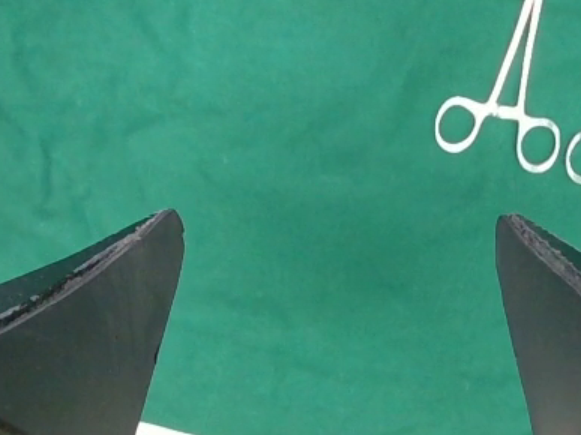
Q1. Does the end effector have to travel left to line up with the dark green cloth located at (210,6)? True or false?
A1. true

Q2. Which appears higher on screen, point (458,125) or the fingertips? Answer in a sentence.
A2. Point (458,125) is higher in the camera image.

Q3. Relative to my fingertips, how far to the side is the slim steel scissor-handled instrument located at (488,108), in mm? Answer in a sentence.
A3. It comes to 74 mm right.

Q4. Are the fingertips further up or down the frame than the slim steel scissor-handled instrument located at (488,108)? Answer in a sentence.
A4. In the frame, the fingertips appear further down.

